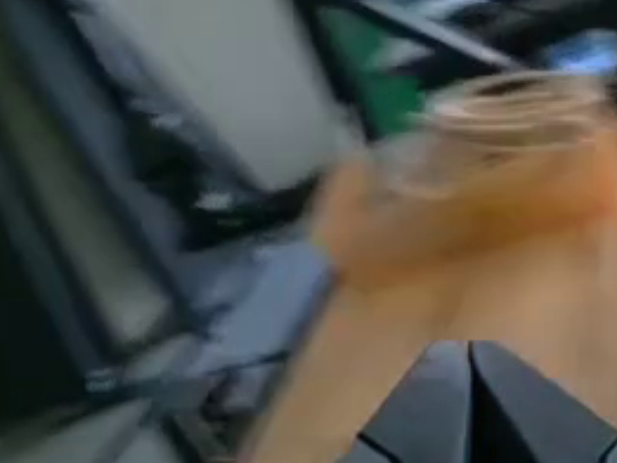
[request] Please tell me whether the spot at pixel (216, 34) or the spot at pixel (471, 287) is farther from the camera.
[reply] The spot at pixel (216, 34).
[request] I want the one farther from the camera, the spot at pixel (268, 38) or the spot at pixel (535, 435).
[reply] The spot at pixel (268, 38).
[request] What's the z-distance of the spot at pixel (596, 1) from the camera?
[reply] Approximately 41.5 in.
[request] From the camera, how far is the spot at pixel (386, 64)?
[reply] Approximately 32.4 in.
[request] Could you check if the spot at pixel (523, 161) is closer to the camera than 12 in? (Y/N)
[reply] N.
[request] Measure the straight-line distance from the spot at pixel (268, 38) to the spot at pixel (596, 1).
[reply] Approximately 56.6 in.
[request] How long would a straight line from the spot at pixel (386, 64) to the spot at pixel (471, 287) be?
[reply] Approximately 13.6 in.
